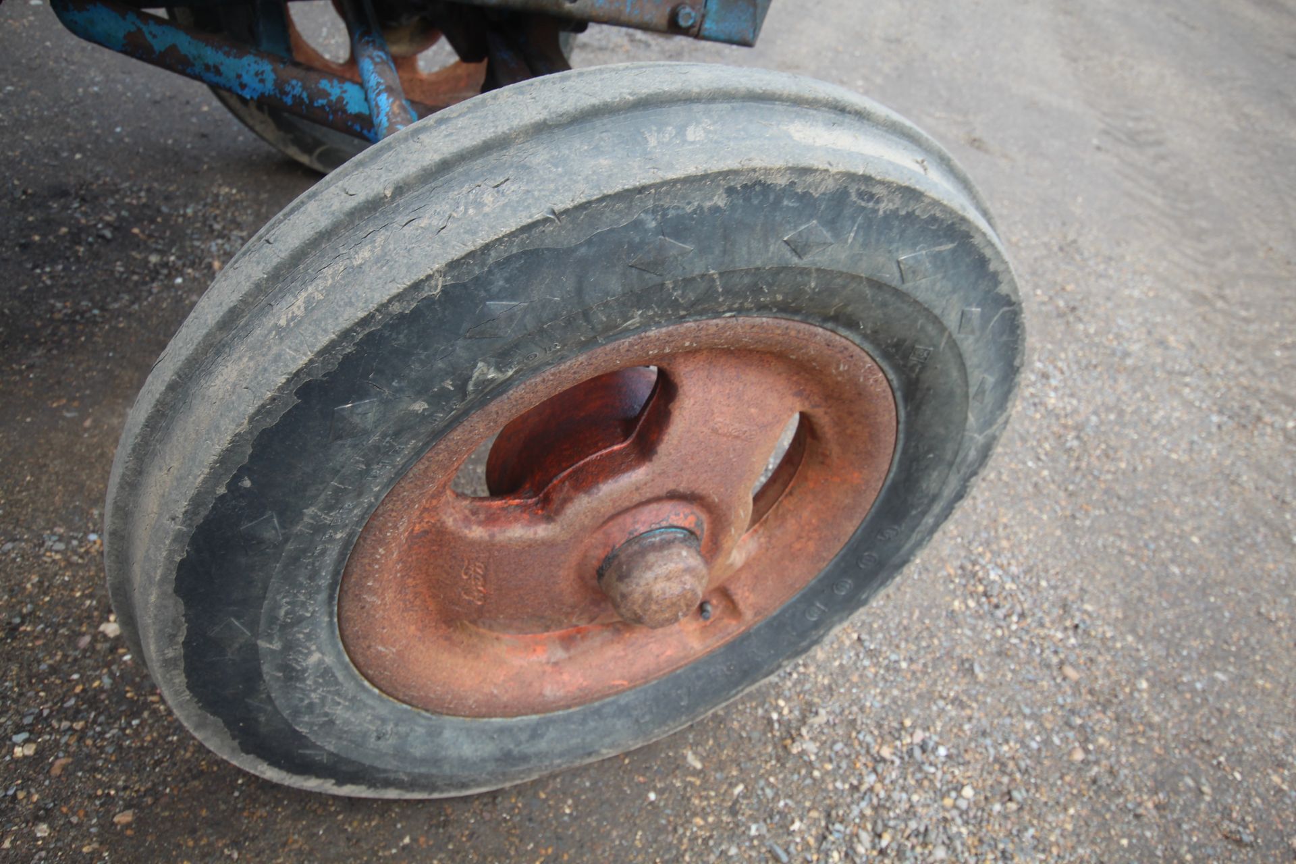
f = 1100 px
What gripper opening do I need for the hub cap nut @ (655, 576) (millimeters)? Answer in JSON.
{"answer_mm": 81}
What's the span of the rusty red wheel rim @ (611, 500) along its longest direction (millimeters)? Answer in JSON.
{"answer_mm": 476}
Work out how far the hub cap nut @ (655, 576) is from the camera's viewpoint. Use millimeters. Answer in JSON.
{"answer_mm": 868}
